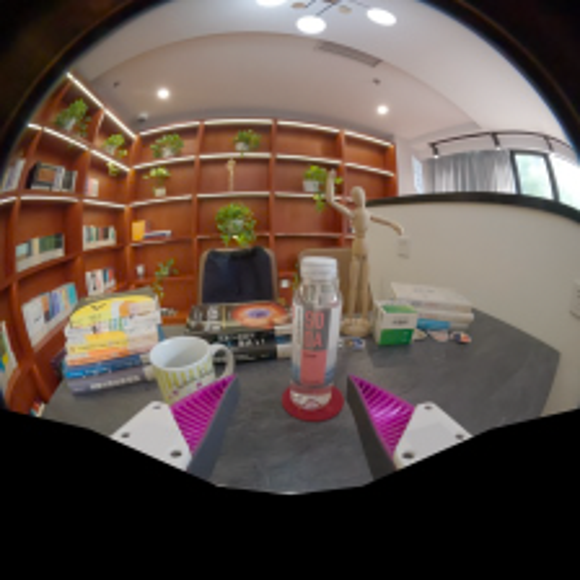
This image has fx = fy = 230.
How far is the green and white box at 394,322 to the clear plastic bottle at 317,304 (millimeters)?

~272 millimetres

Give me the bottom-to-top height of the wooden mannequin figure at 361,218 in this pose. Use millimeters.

Its top is 317 millimetres up.

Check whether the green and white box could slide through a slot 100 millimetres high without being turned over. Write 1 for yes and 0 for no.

1

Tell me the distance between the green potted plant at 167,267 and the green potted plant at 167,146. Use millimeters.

Somewhere around 1404 millimetres.

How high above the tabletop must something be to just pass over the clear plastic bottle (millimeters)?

Its top is 194 millimetres up.

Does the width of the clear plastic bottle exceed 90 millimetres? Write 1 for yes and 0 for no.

0

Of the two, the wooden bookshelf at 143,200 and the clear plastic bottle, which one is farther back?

The farther one is the wooden bookshelf.

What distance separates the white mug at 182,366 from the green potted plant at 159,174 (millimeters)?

My estimate is 2469 millimetres.

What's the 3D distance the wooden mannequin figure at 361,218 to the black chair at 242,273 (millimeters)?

~697 millimetres

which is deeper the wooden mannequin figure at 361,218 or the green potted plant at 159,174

Farther: the green potted plant

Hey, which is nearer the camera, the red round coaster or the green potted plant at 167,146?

Closer: the red round coaster

